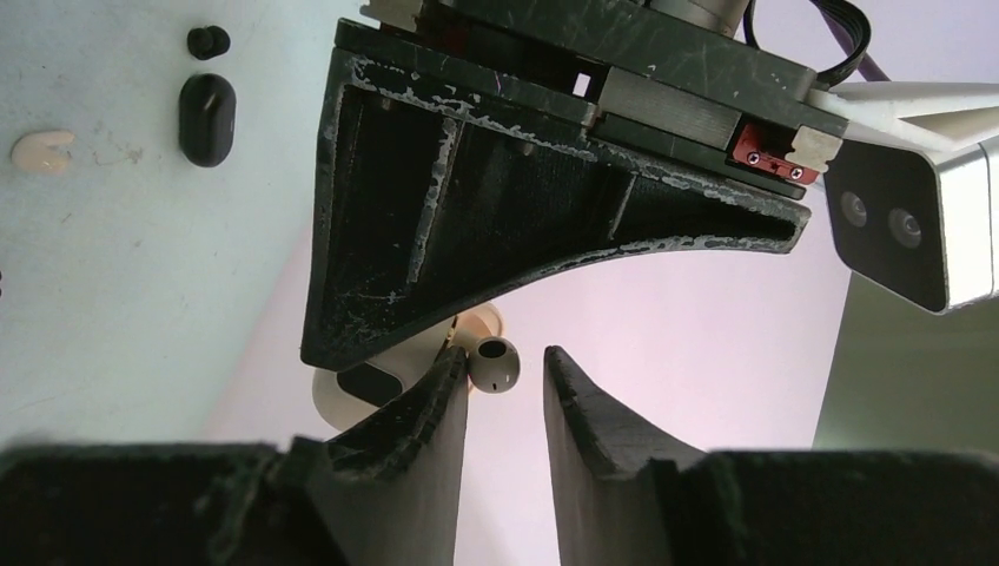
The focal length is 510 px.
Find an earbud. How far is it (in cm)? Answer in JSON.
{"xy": [207, 41], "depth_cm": 31.3}
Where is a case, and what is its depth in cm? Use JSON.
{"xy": [207, 119], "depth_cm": 33.0}
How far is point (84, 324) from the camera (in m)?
0.326
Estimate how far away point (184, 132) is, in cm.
33.5
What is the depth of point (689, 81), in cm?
9.0
